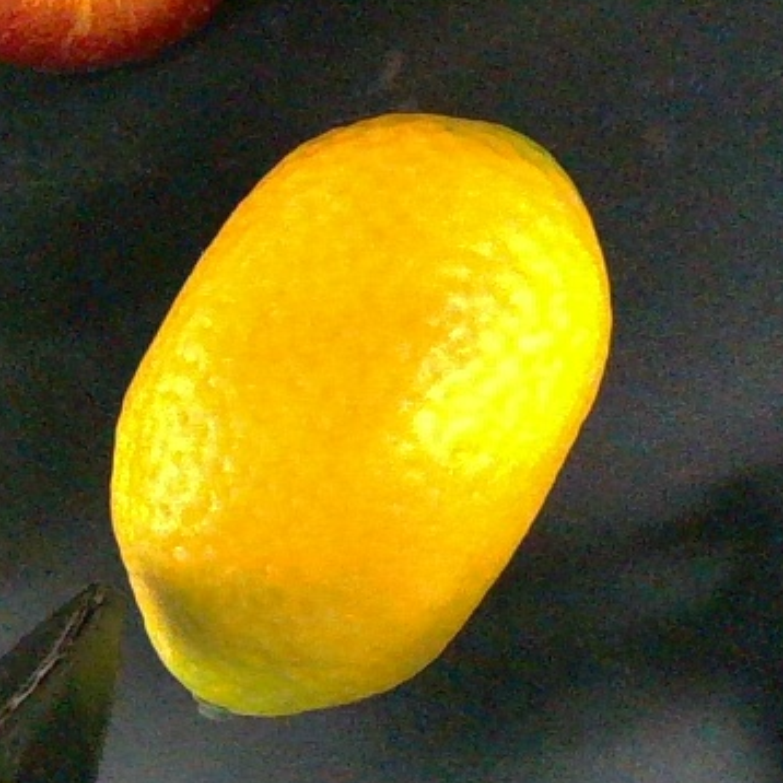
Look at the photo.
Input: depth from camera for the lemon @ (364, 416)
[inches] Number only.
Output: 3.6
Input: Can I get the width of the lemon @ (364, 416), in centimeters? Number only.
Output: 5.0
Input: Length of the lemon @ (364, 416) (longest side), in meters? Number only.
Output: 0.078
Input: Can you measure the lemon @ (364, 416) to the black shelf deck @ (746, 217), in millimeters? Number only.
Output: 78
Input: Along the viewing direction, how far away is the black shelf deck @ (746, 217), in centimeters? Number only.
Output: 13.4
